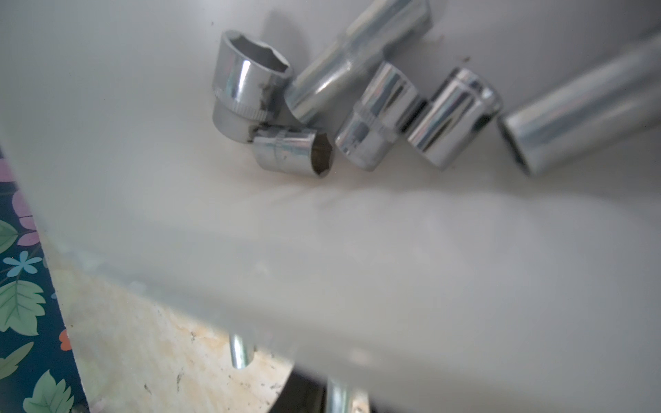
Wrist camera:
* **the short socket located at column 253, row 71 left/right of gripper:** Left
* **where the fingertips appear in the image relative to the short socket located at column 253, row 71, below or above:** Below
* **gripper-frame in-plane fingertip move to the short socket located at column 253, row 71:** Left 28 millimeters and up 90 millimeters
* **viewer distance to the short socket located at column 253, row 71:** 73 millimeters
